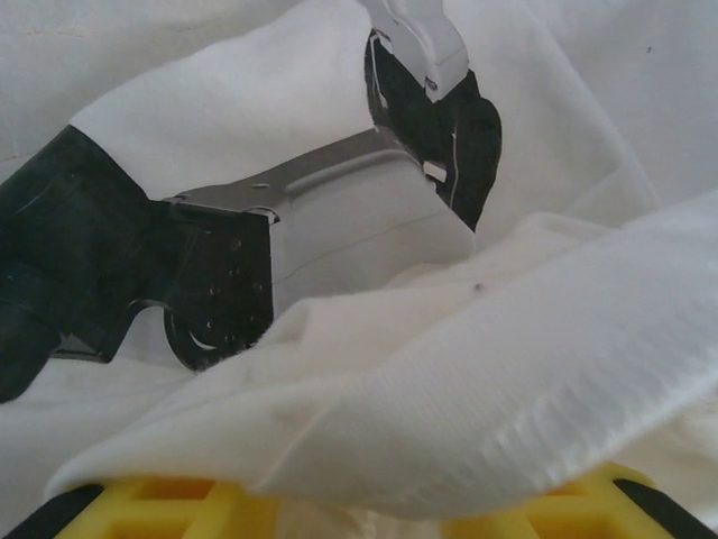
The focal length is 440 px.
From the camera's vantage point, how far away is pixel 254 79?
10.7cm

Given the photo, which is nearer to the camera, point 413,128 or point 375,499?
point 375,499

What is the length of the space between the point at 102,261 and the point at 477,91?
0.127 meters

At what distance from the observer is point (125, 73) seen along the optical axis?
13.2cm

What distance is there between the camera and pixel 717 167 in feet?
0.637

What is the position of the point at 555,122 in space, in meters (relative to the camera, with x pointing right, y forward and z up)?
(0.076, 0.163, 0.055)

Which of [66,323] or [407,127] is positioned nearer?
[66,323]

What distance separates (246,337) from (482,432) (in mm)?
69

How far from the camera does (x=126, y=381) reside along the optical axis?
91 mm

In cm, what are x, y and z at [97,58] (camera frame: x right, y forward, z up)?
(-7.6, 12.9, 6.3)

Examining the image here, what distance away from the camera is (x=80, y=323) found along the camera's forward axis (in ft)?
0.304

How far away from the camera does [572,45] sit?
0.180m

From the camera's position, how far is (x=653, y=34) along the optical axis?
193 millimetres

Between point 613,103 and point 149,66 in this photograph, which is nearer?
point 149,66

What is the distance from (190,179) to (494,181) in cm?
9.7

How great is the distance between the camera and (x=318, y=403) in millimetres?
63

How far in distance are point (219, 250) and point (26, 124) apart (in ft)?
0.227
